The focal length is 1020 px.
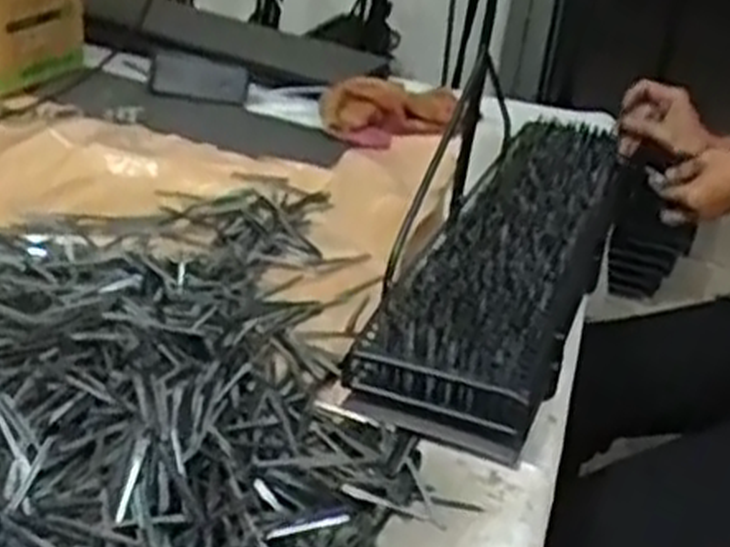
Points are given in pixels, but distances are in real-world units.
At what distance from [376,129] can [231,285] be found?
42.8 cm

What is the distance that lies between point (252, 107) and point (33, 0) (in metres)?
0.31

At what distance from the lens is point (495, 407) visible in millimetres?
776

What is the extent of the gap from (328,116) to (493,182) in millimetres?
357

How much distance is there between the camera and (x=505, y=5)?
1.94 m

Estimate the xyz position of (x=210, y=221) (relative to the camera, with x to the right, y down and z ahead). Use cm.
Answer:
(-16.3, -5.5, 108.6)

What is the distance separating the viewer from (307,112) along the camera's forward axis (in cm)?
141.2

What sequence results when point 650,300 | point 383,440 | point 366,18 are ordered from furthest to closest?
point 650,300 > point 366,18 > point 383,440

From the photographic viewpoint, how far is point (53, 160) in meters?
1.16

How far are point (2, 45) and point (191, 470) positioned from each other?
0.81m

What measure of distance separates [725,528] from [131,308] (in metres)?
0.61

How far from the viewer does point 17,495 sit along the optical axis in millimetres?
612

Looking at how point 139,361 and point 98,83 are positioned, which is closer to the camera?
point 139,361

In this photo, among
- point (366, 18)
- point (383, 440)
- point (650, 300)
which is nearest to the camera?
point (383, 440)

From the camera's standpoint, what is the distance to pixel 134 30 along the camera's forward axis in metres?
1.40

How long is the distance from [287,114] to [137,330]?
68.5cm

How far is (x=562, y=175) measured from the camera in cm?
107.6

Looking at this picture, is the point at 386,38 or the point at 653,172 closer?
the point at 653,172

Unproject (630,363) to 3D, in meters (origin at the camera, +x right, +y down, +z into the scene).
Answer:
(0.320, 0.108, 1.223)

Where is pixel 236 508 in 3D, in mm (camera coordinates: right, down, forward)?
(-84, 153, 668)

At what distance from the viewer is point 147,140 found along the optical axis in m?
1.23

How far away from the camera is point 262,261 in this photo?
3.315 feet

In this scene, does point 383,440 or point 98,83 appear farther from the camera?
point 98,83
